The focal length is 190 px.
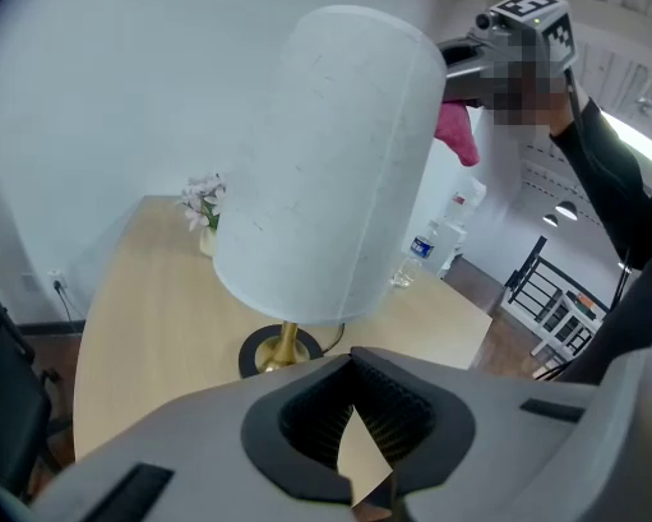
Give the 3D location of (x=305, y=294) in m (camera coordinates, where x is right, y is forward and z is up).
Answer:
(-0.012, 0.107, -0.019)

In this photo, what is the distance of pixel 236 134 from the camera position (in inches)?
26.41

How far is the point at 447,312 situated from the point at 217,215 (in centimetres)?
68.4

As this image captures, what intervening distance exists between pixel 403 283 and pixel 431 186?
0.982 meters

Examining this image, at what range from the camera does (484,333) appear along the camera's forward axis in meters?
0.467

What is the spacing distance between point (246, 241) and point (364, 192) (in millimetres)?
69

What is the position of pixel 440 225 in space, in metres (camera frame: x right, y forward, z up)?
(1.042, 1.544, 0.325)

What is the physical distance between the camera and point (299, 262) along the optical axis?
10.1 cm

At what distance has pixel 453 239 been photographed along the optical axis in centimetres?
149.4

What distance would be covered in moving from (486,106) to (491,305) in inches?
130.63

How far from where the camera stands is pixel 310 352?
30.0 centimetres

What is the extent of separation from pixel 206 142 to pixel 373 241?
2.821 feet

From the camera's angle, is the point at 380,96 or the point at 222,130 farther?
the point at 222,130

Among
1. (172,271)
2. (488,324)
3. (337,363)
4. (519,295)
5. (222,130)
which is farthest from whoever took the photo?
(519,295)

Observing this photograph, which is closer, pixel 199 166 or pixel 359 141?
pixel 359 141

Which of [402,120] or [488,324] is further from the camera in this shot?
[488,324]

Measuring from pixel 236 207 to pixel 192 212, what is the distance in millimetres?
379

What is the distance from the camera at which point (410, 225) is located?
1293mm

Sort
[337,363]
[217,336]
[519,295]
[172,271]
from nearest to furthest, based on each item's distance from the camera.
[337,363]
[217,336]
[172,271]
[519,295]

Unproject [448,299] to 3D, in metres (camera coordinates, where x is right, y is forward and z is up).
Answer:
(0.427, 0.590, -0.140)

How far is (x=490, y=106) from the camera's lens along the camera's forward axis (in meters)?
0.136

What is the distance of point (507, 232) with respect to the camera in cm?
313.4

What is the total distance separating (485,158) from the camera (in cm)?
194.1
